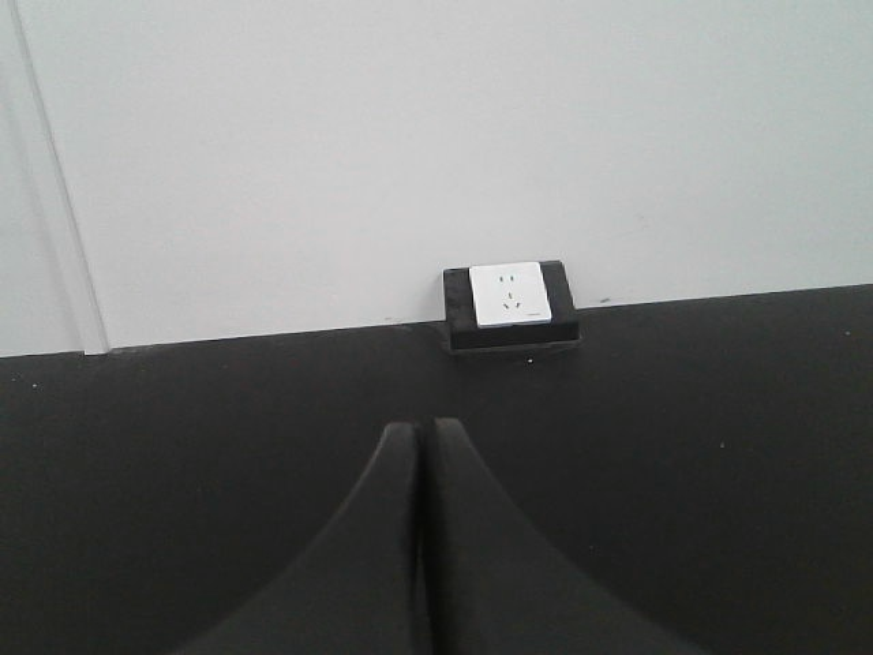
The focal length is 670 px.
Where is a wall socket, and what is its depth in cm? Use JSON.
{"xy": [510, 296], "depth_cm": 77.9}
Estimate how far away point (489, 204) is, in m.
0.794
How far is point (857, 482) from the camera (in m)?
0.504
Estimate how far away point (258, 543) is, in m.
0.489
